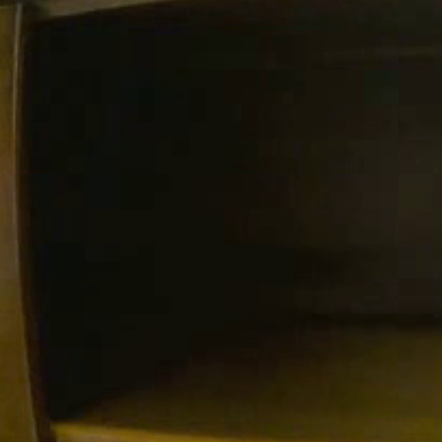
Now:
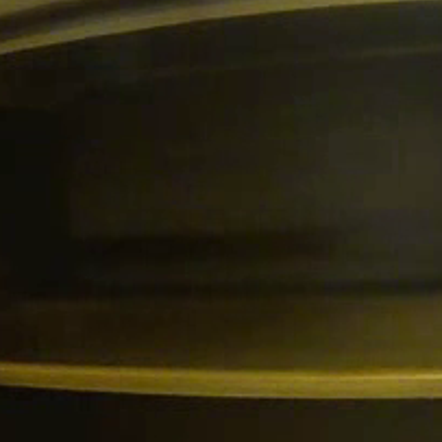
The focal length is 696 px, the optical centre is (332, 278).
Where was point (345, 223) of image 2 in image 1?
[321, 244]
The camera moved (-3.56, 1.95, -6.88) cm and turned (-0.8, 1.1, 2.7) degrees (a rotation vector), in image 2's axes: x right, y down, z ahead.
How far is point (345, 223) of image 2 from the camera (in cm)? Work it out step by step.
Same point in image 1: (321, 244)
Lens distortion: too large to triangulate
Depth ≈ 68.1 cm
